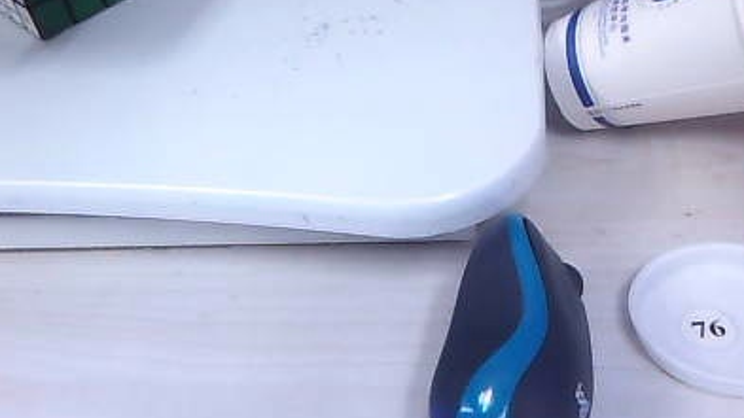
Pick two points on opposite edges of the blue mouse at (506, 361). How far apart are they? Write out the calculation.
True size ≈ 4.6 cm
Edges: (445, 343), (592, 387)
Apparent size = √((592 − 445)² + (387 − 343)²) = 153 px
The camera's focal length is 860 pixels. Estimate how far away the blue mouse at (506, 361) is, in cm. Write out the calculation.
Depth = focal length × true size / apparent size = 860 × 4.6 / 153 = 25.9 cm
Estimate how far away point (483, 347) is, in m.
0.254
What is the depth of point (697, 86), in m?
0.343
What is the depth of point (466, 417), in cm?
24.5
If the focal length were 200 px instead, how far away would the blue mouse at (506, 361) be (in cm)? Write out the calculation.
Depth = focal length × true size / apparent size = 200 × 4.6 / 153 = 6.0 cm
